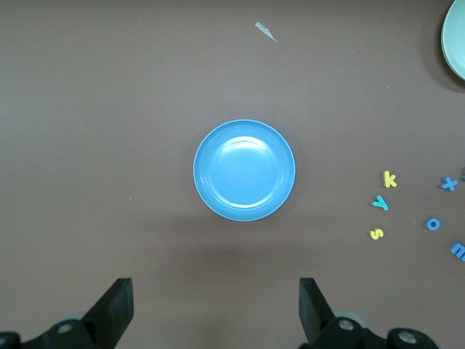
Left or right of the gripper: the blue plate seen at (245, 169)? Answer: right
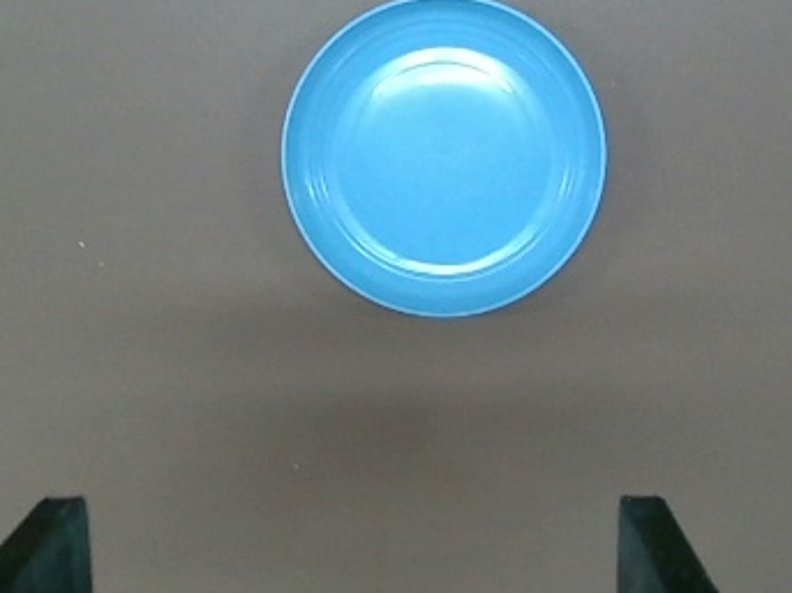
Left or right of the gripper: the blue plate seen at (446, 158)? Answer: right
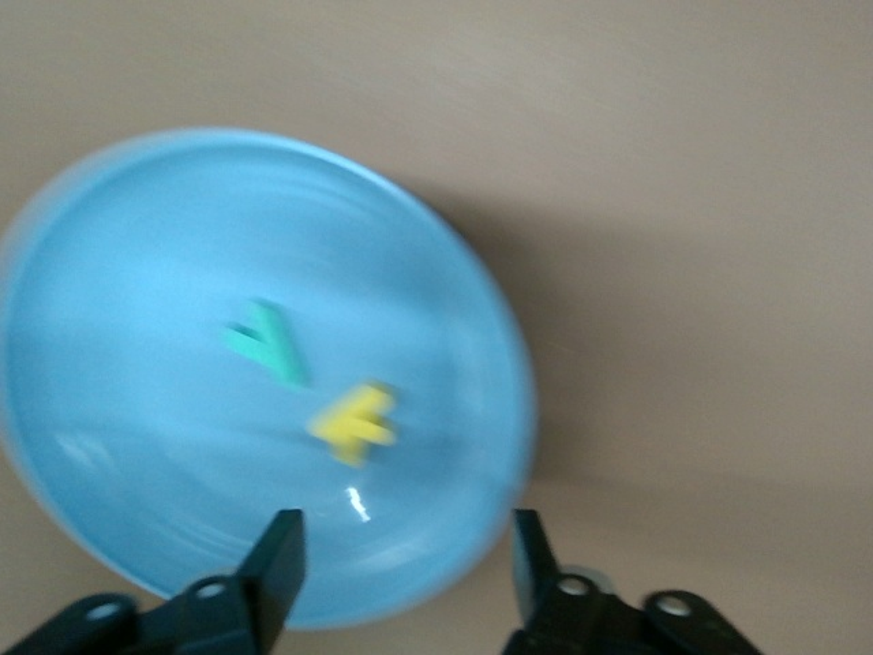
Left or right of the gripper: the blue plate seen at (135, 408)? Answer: left
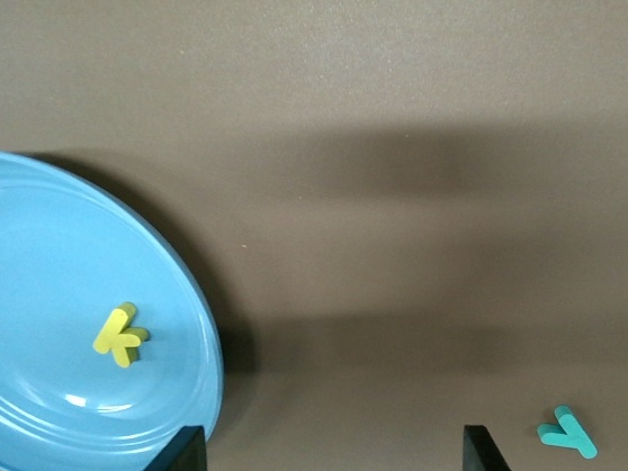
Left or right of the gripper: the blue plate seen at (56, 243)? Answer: left
